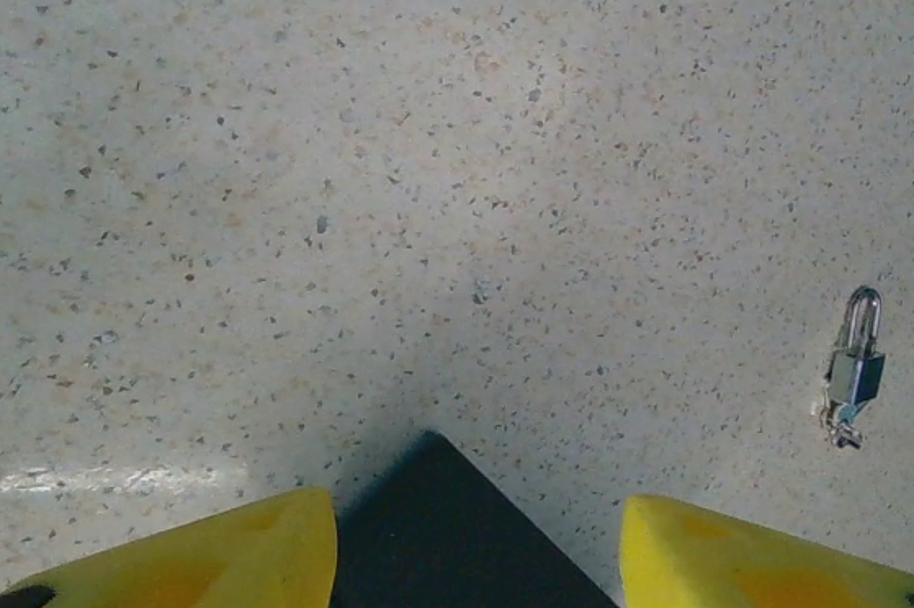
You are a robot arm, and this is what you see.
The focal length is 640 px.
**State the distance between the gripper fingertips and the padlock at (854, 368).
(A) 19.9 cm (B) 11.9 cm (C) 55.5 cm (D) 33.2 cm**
D

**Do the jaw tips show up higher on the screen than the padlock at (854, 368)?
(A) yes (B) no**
B

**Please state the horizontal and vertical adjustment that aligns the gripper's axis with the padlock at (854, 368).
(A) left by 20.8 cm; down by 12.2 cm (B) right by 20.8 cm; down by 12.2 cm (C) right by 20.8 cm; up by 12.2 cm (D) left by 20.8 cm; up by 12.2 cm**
B

